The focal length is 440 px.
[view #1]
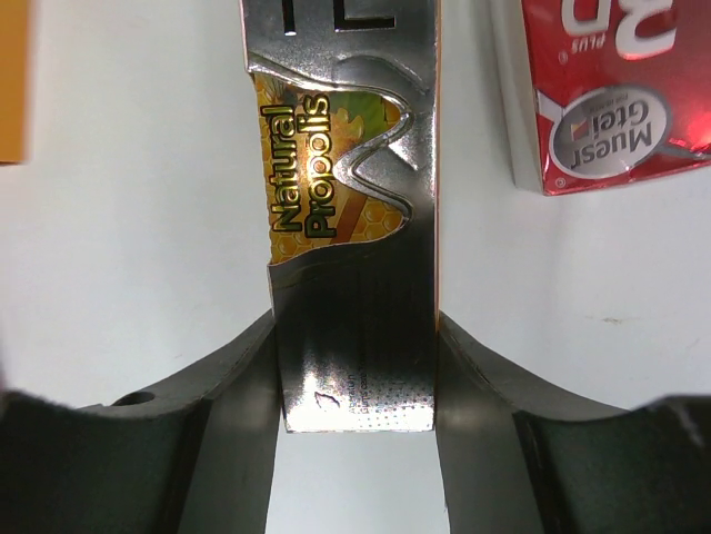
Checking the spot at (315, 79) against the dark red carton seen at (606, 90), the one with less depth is the spot at (315, 79).
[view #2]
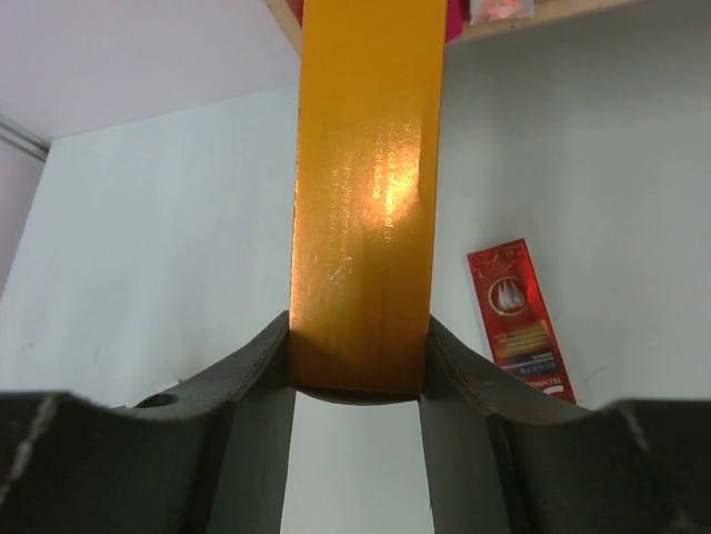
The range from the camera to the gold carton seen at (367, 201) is 4.7 in.
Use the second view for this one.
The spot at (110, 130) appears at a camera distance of 29.1 in.
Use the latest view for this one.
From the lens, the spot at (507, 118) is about 19.0 in away.
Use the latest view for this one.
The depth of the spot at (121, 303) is 23.7 in.
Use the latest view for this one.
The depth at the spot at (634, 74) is 17.7 in.
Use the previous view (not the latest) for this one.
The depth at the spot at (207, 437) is 2.8 in.
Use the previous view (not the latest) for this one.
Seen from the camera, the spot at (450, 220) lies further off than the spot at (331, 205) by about 2.9 in.
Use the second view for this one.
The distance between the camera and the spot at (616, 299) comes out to 15.3 in.
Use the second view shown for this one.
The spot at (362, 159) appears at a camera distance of 4.7 in.
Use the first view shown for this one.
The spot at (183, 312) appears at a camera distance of 8.3 in.
